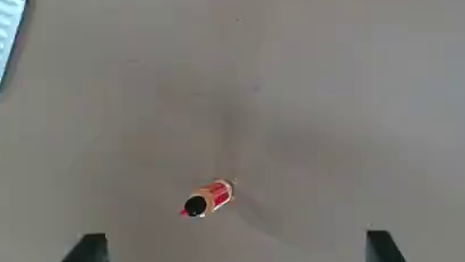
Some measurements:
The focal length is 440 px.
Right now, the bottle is 16 in from the gripper tips.
